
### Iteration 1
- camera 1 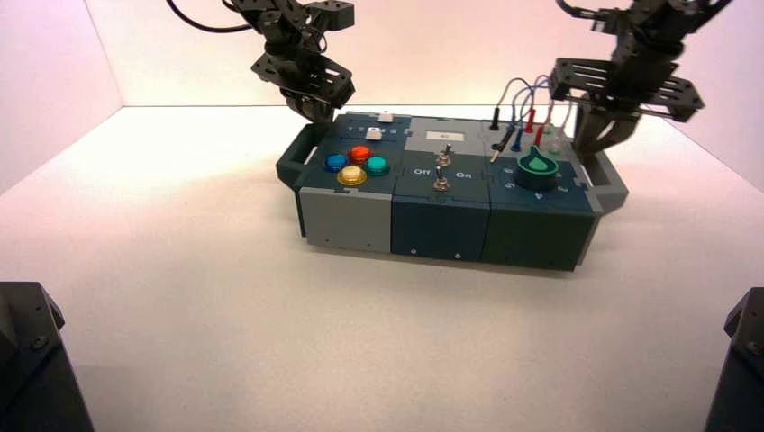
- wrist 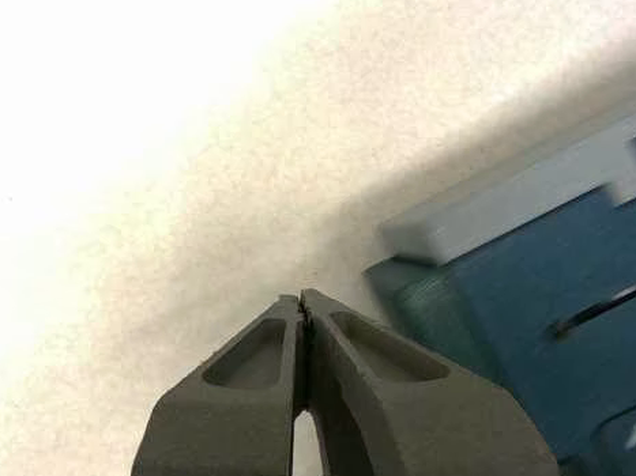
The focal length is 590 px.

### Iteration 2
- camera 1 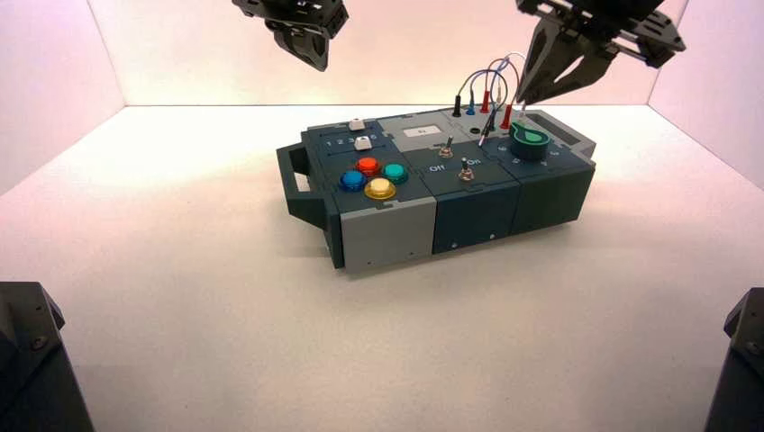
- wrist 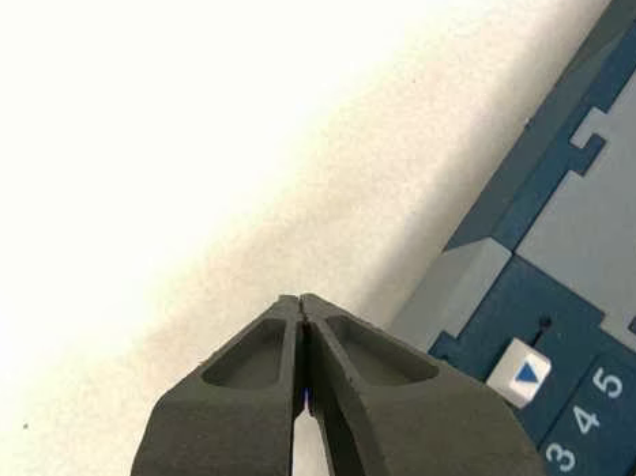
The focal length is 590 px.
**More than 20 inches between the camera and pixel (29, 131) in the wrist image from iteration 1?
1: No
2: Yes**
1

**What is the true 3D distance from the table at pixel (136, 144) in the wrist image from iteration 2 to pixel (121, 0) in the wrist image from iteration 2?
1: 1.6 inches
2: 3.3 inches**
2

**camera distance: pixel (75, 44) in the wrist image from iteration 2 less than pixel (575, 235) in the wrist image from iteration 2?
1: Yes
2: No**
2

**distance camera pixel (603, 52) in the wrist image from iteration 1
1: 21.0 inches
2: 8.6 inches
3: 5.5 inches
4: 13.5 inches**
2

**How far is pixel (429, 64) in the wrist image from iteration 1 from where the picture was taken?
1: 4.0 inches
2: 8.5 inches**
2

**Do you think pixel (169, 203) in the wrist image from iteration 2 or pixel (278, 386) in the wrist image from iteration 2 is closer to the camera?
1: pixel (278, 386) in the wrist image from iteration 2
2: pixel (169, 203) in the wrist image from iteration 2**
1

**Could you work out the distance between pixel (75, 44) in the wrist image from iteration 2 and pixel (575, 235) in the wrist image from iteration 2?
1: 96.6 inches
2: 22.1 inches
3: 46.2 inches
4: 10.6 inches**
4

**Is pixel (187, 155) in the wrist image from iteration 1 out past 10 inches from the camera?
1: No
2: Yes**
1

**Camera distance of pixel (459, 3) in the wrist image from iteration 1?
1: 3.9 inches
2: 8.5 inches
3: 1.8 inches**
2

